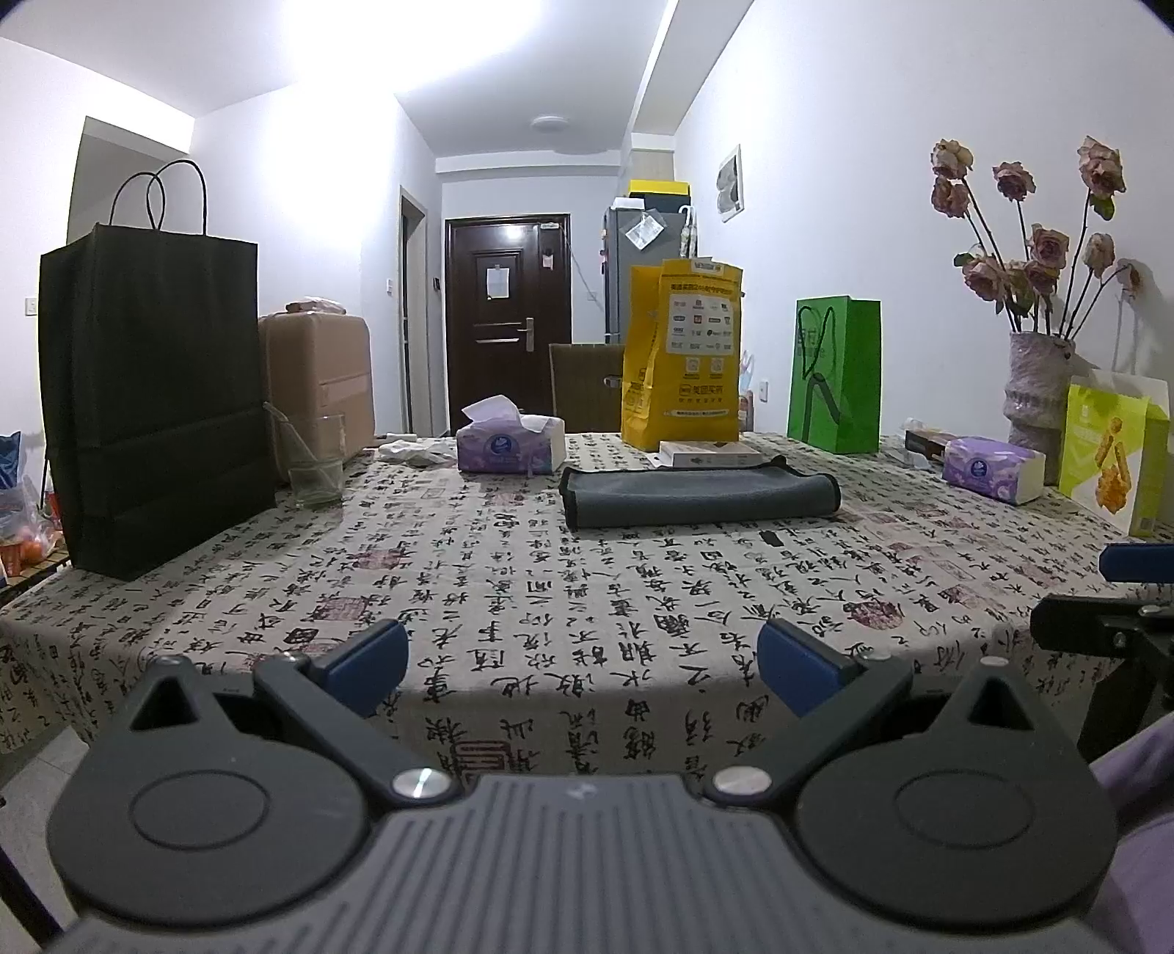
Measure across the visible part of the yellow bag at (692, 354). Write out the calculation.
Real size: about 19.3 cm
Endpoints: (625, 353), (739, 356)
Size in the image = sqrt((739 - 625)^2 + (356 - 353)^2) = 114 px
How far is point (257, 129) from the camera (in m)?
2.458
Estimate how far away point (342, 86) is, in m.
2.476
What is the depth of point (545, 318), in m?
4.942
